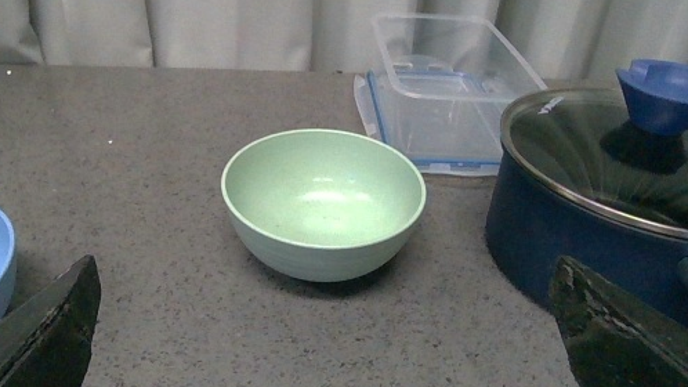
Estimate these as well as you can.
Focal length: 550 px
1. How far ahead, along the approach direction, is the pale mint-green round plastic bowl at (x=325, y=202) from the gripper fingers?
0.278 meters from the fingertips.
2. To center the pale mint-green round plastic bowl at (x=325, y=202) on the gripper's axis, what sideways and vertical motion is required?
Move the gripper 0.035 meters to the right and 0.185 meters down.
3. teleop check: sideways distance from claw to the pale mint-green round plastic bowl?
Close to 0.035 meters to the right.
